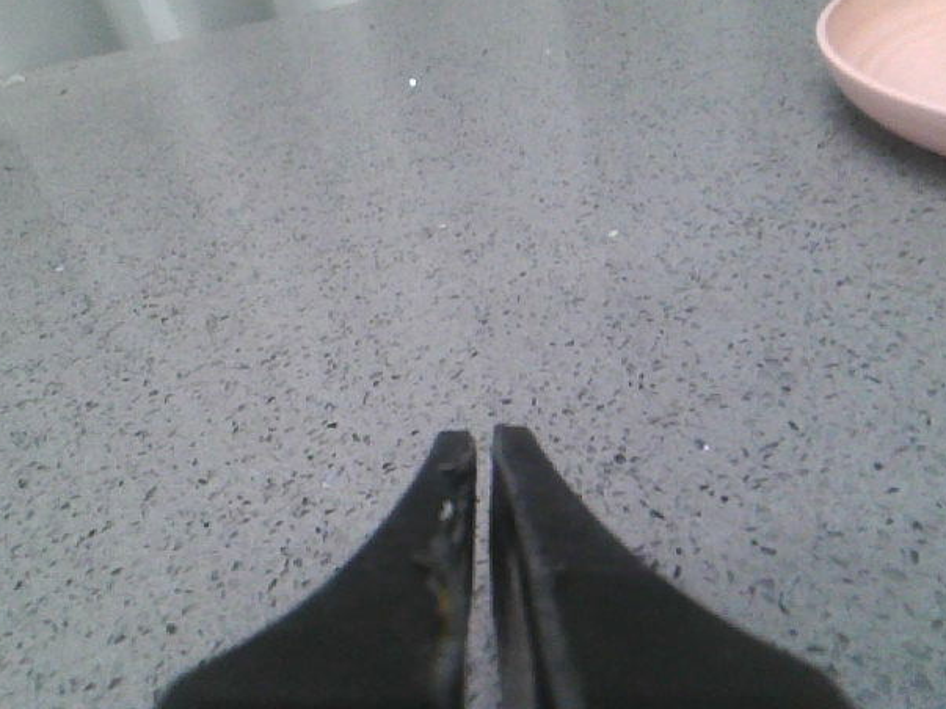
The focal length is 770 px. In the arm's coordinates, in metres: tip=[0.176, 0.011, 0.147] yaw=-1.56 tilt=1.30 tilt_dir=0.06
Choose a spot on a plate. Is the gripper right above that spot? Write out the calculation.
Plate: pixel (896, 35)
Spot straight below the gripper: (508, 671)
Gap right in the picture ≈ 0.170 m
Gap up in the picture ≈ 0.250 m
Picture right, in the arm's axes = (cos(yaw), sin(yaw)) = (cos(-1.56), sin(-1.56)) = (0.011, -1.000)
Picture up, in the arm's axes = (-sin(yaw), cos(yaw)) = (1.000, 0.011)
Move = gap right × picture right + gap up × picture up = 0.170 × (0.011, -1.000) + 0.250 × (1.000, 0.011) = (0.252, -0.167) m
Goal = tip + move = (0.176, 0.011) + (0.252, -0.167) = (0.428, -0.156) m
Distance to move = √(0.252² + (-0.167)²) = 0.302 m
Lined up (within 0.02 m)? 0.302 ≥ 0.02, so no
